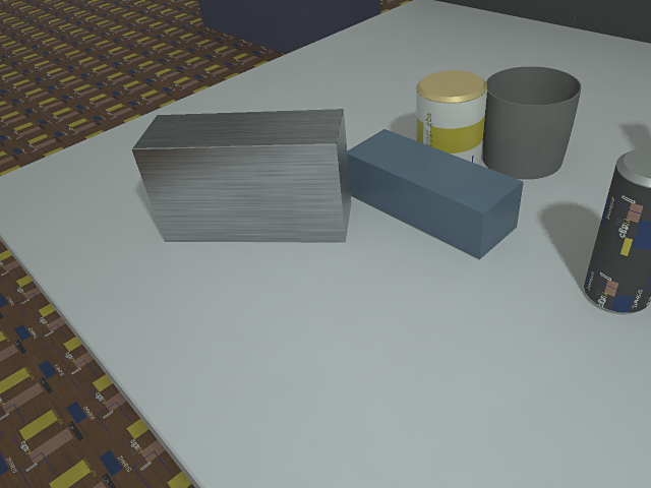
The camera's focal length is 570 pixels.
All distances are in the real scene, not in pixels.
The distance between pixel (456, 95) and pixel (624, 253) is 0.233 meters.
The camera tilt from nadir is 51 deg.
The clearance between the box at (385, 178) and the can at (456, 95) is 0.006 meters.
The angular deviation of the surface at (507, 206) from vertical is 0 deg.
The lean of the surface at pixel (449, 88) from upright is 90 deg.
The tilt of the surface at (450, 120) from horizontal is 90 deg.
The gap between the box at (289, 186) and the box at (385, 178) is 0.009 meters.
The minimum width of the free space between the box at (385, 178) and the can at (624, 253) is 0.088 meters.
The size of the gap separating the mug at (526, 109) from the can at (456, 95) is 0.005 meters.
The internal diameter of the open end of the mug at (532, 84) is 0.097 meters.
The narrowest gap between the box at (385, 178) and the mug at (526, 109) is 0.069 meters.
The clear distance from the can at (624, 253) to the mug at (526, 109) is 0.156 meters.
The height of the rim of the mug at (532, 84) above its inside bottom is 0.090 meters.
